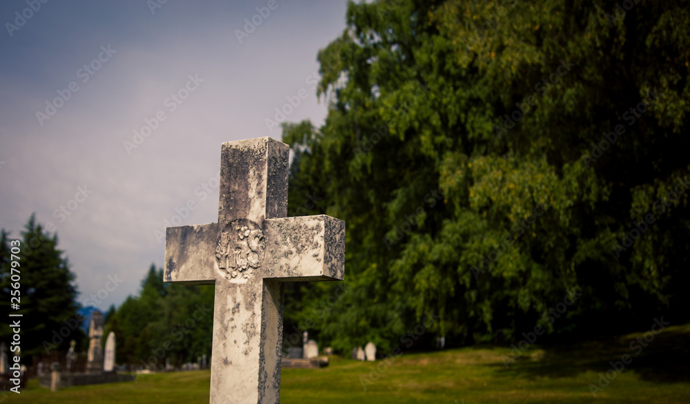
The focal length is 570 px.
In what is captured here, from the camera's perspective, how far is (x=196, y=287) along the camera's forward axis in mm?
58688

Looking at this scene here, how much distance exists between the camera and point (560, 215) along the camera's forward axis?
12.2 meters

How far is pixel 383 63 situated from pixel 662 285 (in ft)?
33.7

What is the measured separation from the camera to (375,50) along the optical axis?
18438 mm

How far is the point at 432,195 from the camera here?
17109 millimetres

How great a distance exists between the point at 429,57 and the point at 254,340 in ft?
46.0

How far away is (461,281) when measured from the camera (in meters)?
15.5

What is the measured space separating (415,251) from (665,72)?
7647mm

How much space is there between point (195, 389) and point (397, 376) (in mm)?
7151

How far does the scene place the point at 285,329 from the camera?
45156 millimetres

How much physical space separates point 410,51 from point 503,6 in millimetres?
5328

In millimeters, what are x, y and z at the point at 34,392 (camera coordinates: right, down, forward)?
(-10895, 6690, 20062)

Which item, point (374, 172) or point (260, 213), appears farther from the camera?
point (374, 172)

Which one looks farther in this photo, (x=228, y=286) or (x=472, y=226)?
(x=472, y=226)

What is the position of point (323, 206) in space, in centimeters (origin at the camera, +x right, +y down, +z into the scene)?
(-120, 24, 3259)

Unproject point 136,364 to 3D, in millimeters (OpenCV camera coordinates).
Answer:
(-20648, 16109, 56500)

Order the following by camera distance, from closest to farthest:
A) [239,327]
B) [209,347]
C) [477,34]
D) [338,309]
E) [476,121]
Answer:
1. [239,327]
2. [477,34]
3. [476,121]
4. [338,309]
5. [209,347]

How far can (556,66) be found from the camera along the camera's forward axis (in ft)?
41.1

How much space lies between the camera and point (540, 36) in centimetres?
1273

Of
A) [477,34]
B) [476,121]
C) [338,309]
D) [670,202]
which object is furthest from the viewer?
[338,309]

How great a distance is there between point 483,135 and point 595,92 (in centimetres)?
438

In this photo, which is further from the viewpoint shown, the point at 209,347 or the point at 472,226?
the point at 209,347

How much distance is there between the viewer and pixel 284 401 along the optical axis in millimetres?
13539
